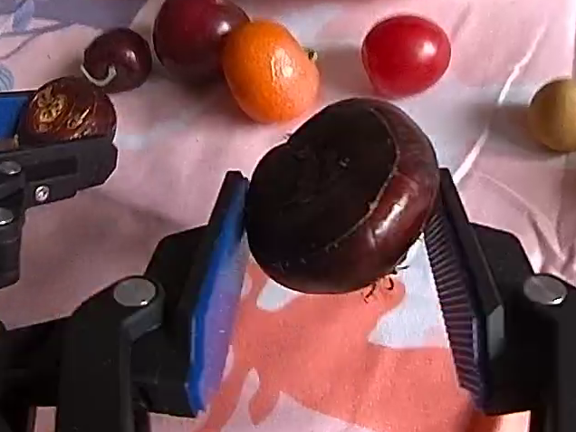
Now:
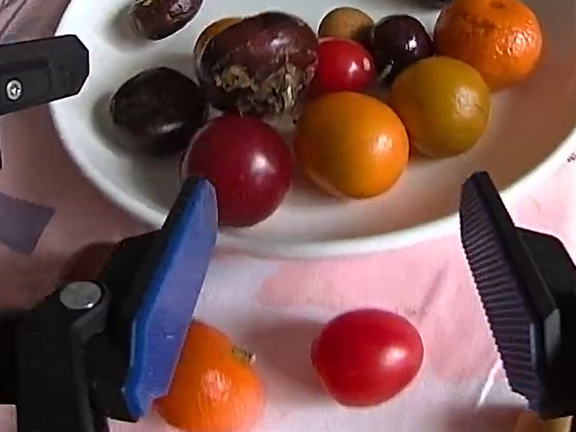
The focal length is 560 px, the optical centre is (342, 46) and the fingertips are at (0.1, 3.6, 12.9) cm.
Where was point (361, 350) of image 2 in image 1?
[401, 42]
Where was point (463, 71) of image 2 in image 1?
out of view
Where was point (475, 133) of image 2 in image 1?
out of view
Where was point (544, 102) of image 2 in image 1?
out of view
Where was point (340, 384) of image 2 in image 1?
[384, 70]
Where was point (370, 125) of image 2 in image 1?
out of view
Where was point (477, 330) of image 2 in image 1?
[497, 50]
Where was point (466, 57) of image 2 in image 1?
out of view
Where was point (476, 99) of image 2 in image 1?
out of view
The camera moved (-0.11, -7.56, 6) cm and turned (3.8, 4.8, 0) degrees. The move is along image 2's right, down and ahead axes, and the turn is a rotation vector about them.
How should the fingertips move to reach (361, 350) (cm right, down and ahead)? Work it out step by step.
Match in image 1: (401, 42)
Lens distortion: too large to triangulate
Depth by eye ≈ 13.8 cm
Right of the camera ≈ 0.5 cm
Down from the camera ≈ 8.4 cm
Offset = (right, down, depth) - fingertips = (0.5, 8.4, 13.8) - (0.1, 3.6, 12.9) = (0.4, 4.8, 0.9) cm
Between the fingers? no
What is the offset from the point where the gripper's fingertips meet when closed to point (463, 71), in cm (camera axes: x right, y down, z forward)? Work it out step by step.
Match in image 1: out of view, so can't triangulate
Depth by eye ≈ 19.5 cm
Right of the camera = (x - centre x) * depth / focal length = (463 - 342) * 19.5 / 560 = 4.2 cm
Down from the camera = (y - centre y) * depth / focal length = (71 - 46) * 19.5 / 560 = 0.9 cm
Offset = (right, down, depth) - fingertips = (4.2, 0.9, 19.5) - (0.1, 3.6, 12.9) = (4.1, -2.7, 6.6) cm
Between the fingers? no
